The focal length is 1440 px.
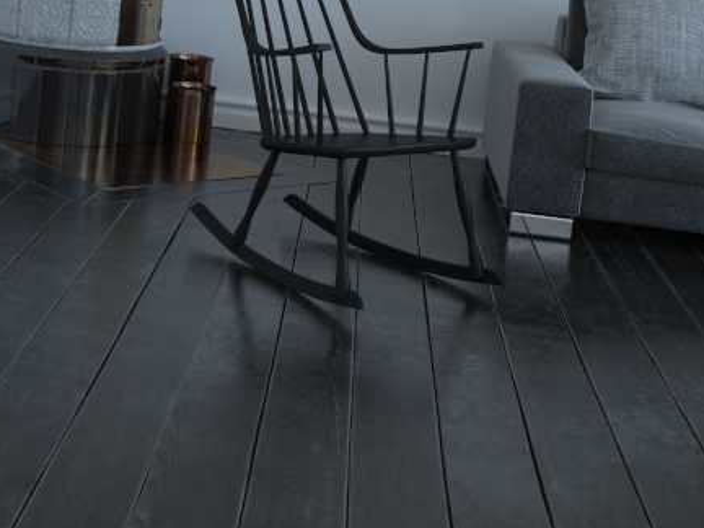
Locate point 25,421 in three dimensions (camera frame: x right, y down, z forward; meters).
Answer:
(-0.60, 0.29, 2.71)

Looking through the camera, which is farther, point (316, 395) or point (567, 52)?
point (567, 52)

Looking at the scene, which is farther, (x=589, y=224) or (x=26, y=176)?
(x=589, y=224)

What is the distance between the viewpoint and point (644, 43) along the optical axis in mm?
4807

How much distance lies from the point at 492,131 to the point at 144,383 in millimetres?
2396

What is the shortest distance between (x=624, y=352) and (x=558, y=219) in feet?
3.33

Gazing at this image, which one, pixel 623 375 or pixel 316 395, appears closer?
pixel 316 395

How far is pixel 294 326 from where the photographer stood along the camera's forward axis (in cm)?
343

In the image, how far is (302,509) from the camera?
2.53 meters

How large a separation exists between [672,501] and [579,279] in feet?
4.62

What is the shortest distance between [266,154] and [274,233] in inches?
43.2

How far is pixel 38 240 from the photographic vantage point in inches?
151

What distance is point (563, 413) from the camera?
3129 millimetres

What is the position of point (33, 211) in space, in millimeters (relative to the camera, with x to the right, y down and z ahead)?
(-908, -144, 4097)

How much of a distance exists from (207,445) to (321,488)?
24cm

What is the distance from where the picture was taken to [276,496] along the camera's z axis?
257cm

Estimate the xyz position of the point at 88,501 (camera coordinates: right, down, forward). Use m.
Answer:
(-0.43, 0.38, 2.45)

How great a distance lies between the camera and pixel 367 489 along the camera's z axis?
264 centimetres

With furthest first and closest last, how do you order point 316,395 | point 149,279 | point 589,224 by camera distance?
point 589,224, point 149,279, point 316,395

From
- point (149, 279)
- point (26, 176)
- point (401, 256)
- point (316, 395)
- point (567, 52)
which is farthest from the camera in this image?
point (567, 52)

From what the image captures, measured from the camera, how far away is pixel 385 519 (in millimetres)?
2544

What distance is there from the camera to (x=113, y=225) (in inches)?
160

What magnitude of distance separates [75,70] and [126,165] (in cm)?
40
